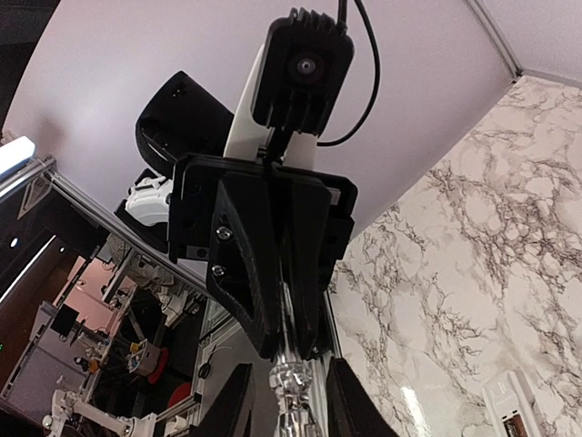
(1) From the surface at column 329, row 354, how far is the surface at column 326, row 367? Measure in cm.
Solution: 2.7 cm
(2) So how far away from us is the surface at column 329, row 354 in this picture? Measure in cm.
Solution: 55.9 cm
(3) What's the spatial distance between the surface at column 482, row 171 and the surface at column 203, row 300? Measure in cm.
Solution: 119.9 cm
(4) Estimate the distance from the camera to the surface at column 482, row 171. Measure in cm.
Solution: 52.2 cm
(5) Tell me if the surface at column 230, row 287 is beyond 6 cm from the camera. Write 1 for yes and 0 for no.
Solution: 1
